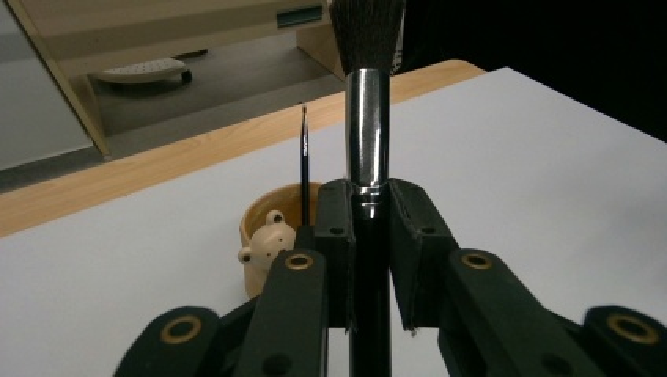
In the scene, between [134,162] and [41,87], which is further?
[41,87]

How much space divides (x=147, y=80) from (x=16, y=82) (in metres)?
0.630

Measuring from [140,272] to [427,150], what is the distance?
12.79 inches

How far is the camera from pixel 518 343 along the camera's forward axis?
49mm

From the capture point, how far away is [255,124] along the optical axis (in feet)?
1.573

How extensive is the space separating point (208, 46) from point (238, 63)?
0.633 m

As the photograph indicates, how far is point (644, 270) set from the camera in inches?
11.60

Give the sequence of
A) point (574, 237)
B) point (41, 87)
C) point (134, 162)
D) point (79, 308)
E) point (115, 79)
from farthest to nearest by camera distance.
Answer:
point (115, 79) > point (41, 87) > point (134, 162) > point (574, 237) > point (79, 308)

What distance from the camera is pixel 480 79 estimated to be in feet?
1.787

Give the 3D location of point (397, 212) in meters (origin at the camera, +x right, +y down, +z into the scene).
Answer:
(0.016, 0.006, 0.085)

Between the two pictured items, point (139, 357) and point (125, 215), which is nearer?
point (139, 357)

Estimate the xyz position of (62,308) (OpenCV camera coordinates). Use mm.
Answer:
(-212, 94, 264)

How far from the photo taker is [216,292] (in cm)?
27.5

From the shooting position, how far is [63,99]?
1136mm

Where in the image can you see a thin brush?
[304,161]

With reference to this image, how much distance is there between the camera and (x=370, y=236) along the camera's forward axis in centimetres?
9.0

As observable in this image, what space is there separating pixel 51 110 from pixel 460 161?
1.341 metres

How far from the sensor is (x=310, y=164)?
390mm
